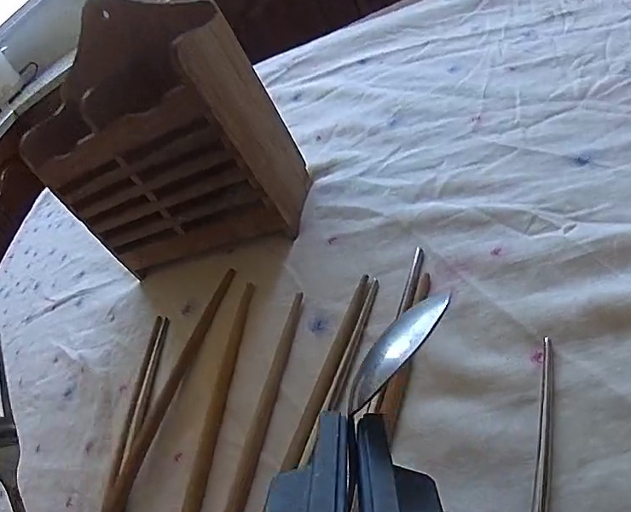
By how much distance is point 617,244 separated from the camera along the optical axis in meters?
0.21

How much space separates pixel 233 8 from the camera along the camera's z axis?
1.23m

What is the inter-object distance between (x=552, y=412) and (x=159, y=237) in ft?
0.88

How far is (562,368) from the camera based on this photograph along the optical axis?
184 mm

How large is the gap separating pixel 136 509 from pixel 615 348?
0.766 feet

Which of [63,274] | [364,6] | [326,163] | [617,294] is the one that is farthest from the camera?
[364,6]

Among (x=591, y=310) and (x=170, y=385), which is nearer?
(x=591, y=310)

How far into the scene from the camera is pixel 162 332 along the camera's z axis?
0.32m

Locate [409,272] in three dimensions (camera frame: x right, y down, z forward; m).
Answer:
(0.046, 0.008, 0.256)

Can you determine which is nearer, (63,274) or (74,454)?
(74,454)

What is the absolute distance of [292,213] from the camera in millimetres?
327

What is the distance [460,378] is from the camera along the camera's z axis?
0.669 feet

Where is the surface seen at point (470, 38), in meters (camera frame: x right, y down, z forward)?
(0.128, -0.185, 0.404)

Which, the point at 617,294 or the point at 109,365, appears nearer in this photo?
the point at 617,294

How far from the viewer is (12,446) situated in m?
0.19

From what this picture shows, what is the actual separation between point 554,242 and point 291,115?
0.28m

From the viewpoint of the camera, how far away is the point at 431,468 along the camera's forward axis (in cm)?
18.3

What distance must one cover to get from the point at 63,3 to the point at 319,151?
74.60 inches

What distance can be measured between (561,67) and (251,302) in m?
0.26

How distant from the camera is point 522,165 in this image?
272mm

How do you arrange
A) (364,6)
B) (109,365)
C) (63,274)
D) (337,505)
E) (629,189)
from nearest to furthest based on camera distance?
(337,505)
(629,189)
(109,365)
(63,274)
(364,6)

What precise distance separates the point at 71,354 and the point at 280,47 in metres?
1.15

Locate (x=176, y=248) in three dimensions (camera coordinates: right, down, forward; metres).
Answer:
(-0.094, -0.006, 0.349)
